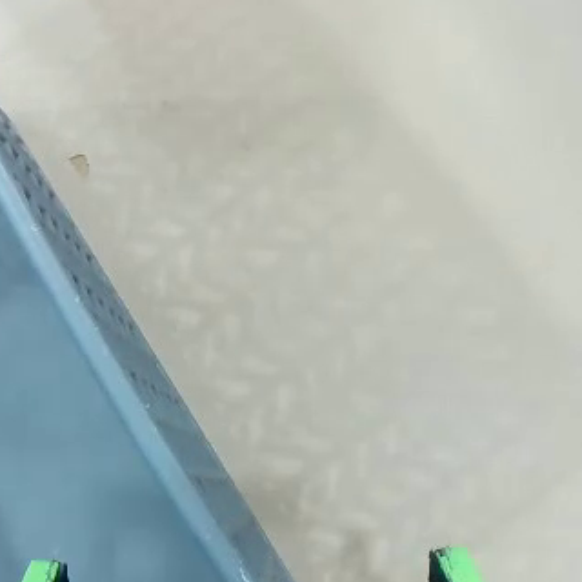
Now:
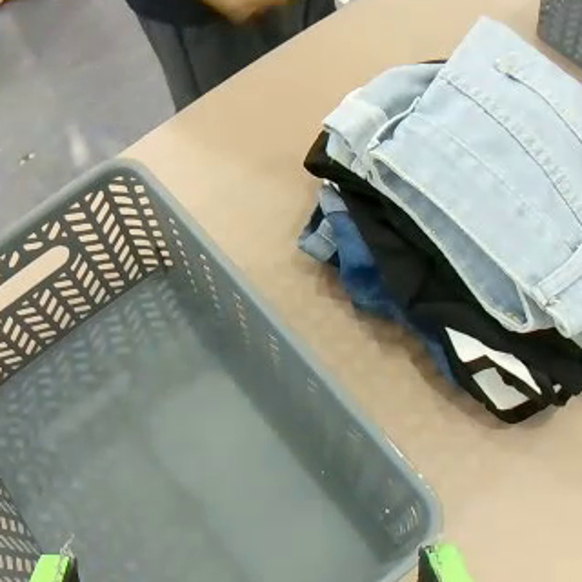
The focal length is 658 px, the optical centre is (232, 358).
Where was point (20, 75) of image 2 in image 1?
out of view
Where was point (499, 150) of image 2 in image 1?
out of view
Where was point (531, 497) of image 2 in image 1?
[555, 558]
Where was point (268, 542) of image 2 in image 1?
out of view
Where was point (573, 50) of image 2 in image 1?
out of view
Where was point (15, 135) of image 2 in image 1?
out of view
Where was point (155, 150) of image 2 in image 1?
out of view
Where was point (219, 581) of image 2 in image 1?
out of view
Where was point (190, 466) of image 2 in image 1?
out of view
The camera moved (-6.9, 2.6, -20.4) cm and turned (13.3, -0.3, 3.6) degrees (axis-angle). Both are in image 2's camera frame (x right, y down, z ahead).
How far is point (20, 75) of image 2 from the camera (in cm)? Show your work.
Match in image 1: out of view, so can't triangulate
Depth ≈ 194.3 cm
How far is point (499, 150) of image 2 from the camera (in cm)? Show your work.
Match in image 1: out of view, so can't triangulate
Depth ≈ 36.5 cm
